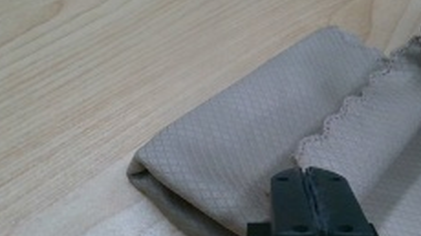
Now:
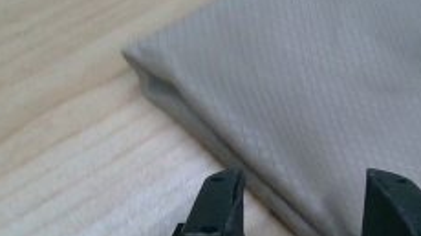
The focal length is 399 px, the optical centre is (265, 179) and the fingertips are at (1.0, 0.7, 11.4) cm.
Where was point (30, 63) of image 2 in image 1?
[55, 188]
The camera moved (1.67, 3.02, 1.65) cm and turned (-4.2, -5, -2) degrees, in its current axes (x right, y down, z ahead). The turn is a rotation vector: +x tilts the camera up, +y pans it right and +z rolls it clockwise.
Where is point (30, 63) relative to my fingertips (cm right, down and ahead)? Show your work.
Same point in image 1: (55, 188)
Lens distortion: small
Corrected for the turn = (55, 188) rotated by (4.2, 5, 2) degrees = (98, 152)
Disparity in y = 152 - 63 = 89 px
Pixels from centre = 152 - 179 = -27 px
Depth = (focal length * move down - pixels from centre * move ahead) / disparity = (399 * 3.02 - (-27) * 1.65) / 89 = (1204.98 - (-44.55)) / 89 = 1249.53 / 89 = 14.0 cm
Right of the camera = (x - centre x) * depth / focal length = (30 - 265) * 14.0 / 399 = -8.2 cm
Down from the camera = (y - centre y) * depth / focal length = (63 - 179) * 14.0 / 399 = -4.1 cm
Offset = (right, down, depth) - fingertips = (-8.2, -4.1, 14.0) - (1.0, 0.7, 11.4) = (-9.2, -4.8, 2.6) cm
Between the fingers? no
